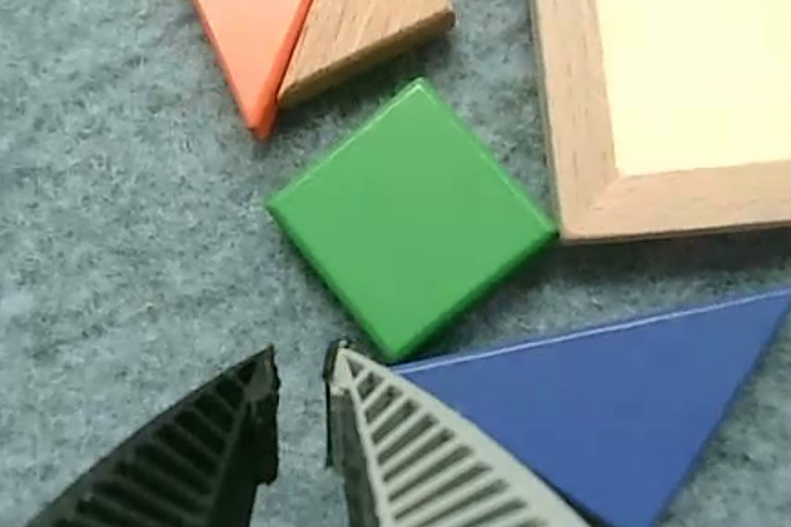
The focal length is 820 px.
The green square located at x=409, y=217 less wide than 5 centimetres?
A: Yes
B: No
A
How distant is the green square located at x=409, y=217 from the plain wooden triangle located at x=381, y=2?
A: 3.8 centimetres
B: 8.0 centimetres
A
